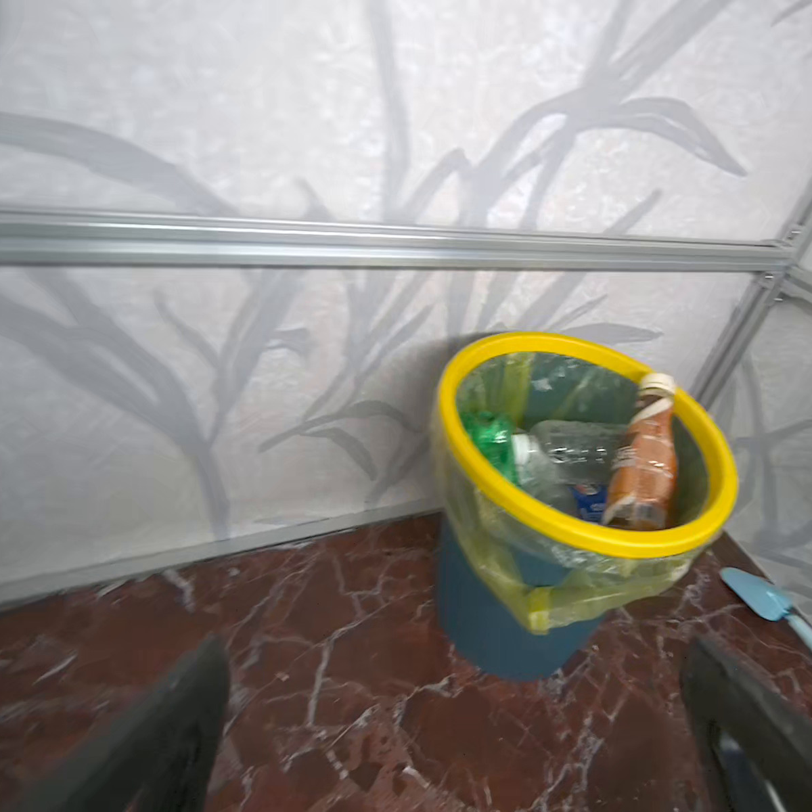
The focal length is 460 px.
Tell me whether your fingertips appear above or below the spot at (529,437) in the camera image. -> below
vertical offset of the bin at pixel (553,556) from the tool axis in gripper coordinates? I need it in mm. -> 150 millimetres down
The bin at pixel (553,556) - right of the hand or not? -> yep
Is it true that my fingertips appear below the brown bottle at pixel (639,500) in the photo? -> yep
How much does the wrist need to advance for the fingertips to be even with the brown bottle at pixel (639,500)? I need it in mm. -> 264 millimetres
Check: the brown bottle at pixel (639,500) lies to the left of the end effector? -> nope
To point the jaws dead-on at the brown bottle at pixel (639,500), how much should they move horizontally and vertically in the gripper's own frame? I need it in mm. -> 169 millimetres right, 166 millimetres down
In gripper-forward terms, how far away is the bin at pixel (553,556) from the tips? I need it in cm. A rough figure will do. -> 18 centimetres
